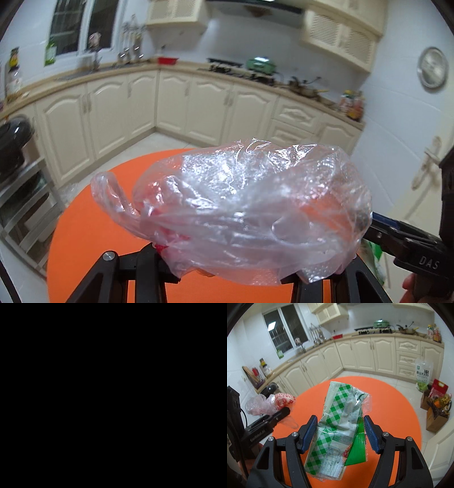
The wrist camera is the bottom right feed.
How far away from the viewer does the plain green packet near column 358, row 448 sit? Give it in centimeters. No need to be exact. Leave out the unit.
9

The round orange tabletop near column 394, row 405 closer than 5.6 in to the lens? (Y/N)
N

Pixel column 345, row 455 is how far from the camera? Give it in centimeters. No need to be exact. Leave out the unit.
8

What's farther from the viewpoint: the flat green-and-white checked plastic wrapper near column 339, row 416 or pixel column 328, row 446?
flat green-and-white checked plastic wrapper near column 339, row 416

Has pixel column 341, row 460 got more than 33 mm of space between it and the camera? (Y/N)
Y

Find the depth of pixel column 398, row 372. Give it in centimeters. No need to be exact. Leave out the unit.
117

